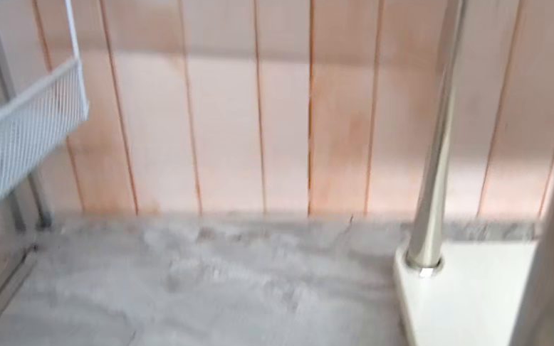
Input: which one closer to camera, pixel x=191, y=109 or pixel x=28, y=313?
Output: Pixel x=28, y=313.
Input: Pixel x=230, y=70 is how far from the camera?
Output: 48.7 centimetres.
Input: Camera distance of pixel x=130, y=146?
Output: 53.2 centimetres.
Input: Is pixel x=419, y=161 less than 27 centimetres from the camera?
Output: Nope.
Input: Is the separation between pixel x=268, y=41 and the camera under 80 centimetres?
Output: Yep.
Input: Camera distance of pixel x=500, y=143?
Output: 49.6 centimetres.
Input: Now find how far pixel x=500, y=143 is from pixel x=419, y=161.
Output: 9.3 centimetres.
